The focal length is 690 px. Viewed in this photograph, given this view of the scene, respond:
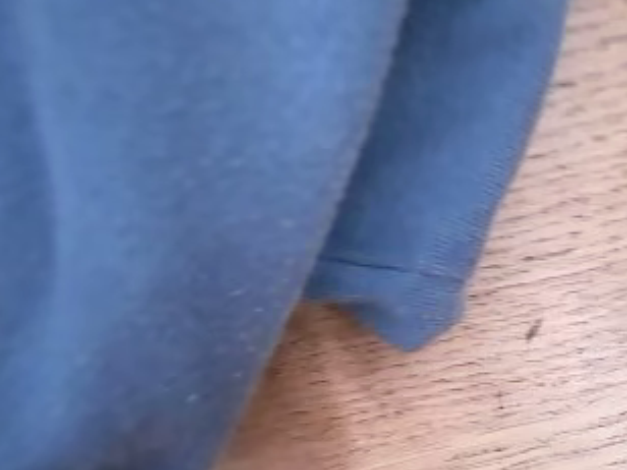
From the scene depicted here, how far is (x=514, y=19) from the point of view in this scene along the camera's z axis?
0.11m

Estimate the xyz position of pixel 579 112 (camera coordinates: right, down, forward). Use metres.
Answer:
(0.047, -0.022, 0.127)

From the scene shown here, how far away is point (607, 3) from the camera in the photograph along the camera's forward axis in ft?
0.42

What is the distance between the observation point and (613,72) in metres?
0.13

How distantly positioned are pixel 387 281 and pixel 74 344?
52 millimetres

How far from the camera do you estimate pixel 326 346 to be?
0.13 meters

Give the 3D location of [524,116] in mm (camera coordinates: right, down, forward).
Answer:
(34, -19, 116)

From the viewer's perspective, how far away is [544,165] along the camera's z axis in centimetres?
12.7

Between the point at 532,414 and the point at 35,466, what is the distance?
86 millimetres

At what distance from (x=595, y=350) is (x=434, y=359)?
2.9cm

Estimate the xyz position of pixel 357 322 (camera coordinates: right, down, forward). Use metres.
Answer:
(0.008, 0.016, 0.127)

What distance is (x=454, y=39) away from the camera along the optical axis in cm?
11.3

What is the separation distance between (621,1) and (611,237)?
41mm

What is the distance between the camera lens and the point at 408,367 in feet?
0.42

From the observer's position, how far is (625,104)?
0.414ft

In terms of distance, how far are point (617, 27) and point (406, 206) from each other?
0.165 feet

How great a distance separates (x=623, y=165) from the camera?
0.13m
